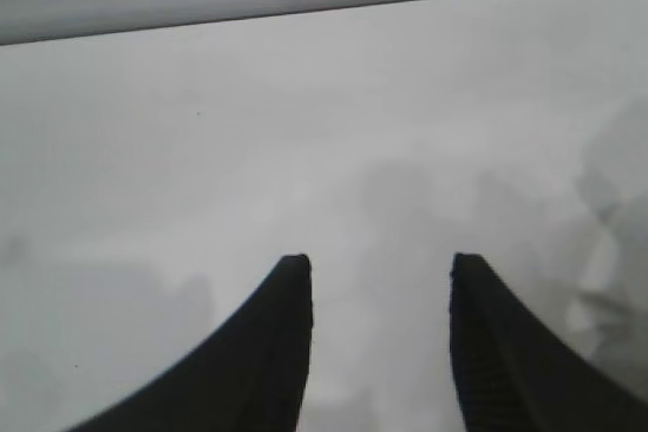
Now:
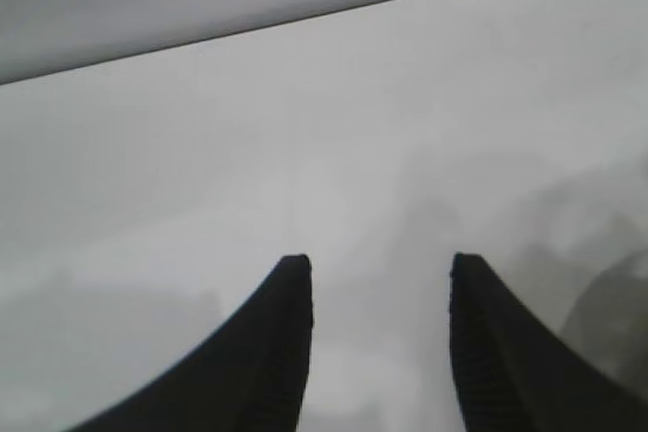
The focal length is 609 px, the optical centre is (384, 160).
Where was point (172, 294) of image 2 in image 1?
[162, 304]
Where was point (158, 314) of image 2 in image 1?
[144, 325]
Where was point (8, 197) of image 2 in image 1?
out of view
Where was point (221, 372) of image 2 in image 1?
on the gripper
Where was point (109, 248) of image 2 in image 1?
[97, 246]
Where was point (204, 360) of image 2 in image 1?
on the gripper
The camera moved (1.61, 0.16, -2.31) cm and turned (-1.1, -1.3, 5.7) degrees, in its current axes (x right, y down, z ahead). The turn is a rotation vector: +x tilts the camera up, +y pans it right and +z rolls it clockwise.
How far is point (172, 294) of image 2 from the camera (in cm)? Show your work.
Same point in image 1: (162, 304)
Lens distortion: small
With the camera's turn undone = (162, 304) rotated by (1.1, 1.3, -5.7) degrees = (193, 311)
Shift in x = 193 - 172 = 21 px
Pixels from centre = 193 - 384 = -191 px
Depth = (focal length · move right - pixels from centre · move ahead) / shift = (609 · 1.61 - (-191) · (-2.31)) / 21 = (980.49 - 441.21) / 21 = 539.28 / 21 = 25.7 cm
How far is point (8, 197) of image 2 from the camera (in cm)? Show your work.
Same point in image 1: out of view, so can't triangulate
Depth by eye ≈ 26.2 cm
